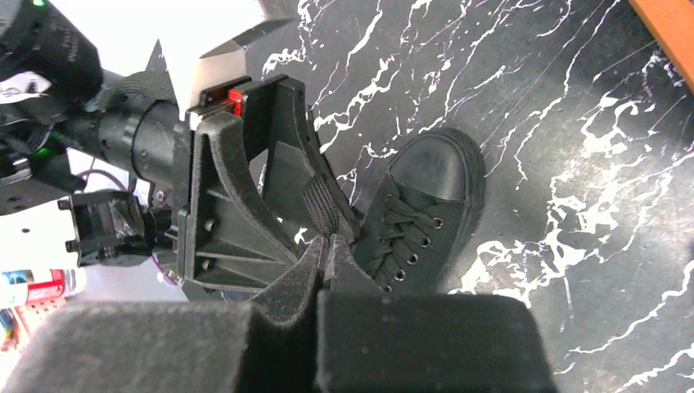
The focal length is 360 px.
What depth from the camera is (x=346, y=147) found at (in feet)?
1.19

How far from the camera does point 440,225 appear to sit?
26.7cm

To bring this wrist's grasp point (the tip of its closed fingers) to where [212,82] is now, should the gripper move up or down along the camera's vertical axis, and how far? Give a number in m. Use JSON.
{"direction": "up", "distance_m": 0.078}

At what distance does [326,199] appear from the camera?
25.3cm

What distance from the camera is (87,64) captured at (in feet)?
0.57

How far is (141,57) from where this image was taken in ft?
1.90

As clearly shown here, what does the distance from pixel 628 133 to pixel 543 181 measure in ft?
0.20

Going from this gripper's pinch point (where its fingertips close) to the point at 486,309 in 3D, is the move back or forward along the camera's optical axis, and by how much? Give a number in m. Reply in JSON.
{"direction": "back", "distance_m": 0.116}

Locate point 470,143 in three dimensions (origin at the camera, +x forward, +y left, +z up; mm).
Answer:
(270, -94, 43)

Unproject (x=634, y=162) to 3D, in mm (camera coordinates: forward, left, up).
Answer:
(240, -196, 26)

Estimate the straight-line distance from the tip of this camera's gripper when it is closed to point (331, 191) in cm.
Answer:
10.7

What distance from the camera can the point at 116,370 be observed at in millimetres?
29

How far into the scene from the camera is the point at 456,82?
0.30m

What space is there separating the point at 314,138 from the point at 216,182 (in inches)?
3.60

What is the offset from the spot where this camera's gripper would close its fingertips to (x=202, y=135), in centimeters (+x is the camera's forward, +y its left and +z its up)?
(1.1, 5.8, 4.7)

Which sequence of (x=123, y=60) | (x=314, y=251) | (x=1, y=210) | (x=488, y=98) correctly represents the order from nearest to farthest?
(x=314, y=251)
(x=1, y=210)
(x=488, y=98)
(x=123, y=60)

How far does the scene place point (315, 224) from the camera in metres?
0.26

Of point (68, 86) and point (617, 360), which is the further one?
point (617, 360)

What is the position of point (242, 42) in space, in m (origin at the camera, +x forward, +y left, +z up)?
(0.175, 0.052, 0.078)

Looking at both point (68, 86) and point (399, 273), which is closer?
point (68, 86)

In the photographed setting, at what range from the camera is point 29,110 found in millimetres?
169

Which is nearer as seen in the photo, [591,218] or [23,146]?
[23,146]

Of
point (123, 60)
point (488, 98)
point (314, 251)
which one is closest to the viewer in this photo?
point (314, 251)

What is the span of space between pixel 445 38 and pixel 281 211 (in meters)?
0.21

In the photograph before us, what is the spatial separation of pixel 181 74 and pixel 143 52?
0.51m

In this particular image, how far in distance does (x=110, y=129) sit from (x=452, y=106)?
25.3 centimetres

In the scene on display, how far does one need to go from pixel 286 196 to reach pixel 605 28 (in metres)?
0.26
